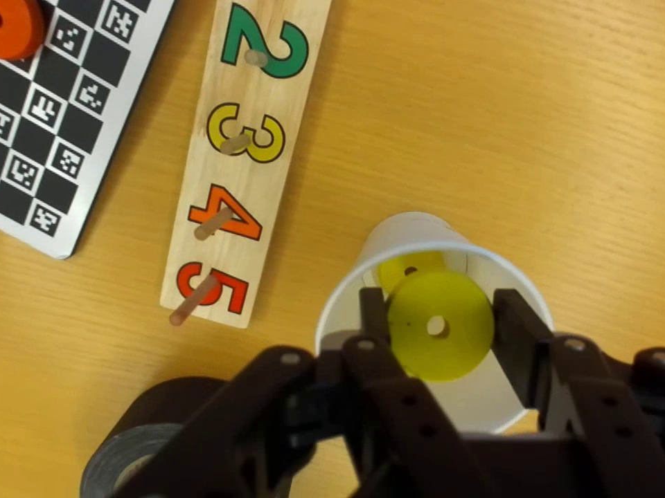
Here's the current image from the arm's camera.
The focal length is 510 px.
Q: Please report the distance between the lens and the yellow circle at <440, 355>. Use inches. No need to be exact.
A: The camera is 7in from the yellow circle at <440, 355>.
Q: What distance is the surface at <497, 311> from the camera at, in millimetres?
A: Approximately 163mm.
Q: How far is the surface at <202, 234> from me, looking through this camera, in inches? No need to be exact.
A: About 10in.
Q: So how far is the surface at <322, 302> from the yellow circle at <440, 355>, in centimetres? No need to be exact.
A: Just about 14cm.
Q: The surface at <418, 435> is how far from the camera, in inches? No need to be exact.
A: Depth: 3in.
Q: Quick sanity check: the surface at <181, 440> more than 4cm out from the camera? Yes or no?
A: Yes.
